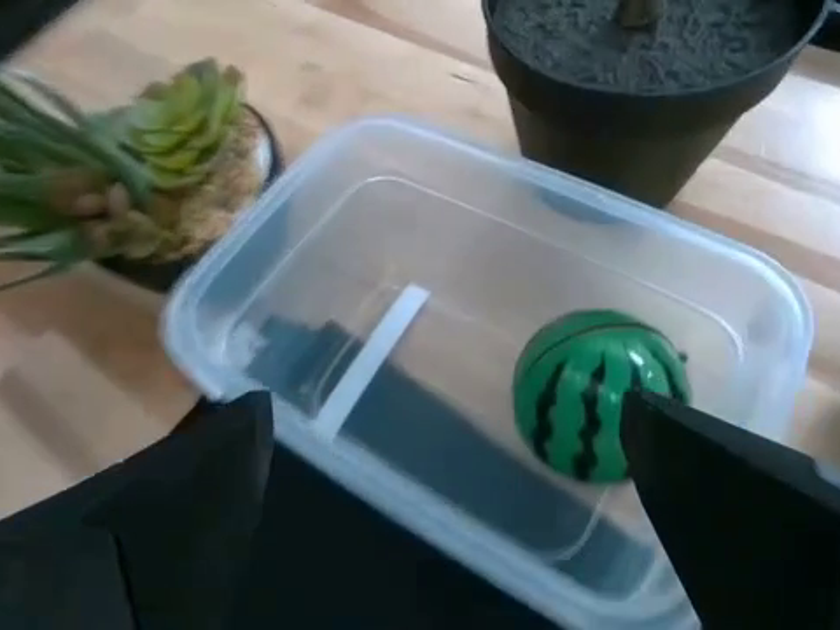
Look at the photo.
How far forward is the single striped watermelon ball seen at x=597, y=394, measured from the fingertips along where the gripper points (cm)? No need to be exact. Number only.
6
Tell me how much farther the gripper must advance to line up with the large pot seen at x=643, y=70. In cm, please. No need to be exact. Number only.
13
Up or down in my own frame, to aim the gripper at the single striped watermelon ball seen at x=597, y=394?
down
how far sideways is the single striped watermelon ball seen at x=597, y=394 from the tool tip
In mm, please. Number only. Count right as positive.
+52
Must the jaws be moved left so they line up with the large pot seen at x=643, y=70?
no
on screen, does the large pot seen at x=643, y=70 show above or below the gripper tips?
above
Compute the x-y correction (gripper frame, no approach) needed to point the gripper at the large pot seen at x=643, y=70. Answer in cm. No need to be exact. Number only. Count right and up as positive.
(+8, +7)
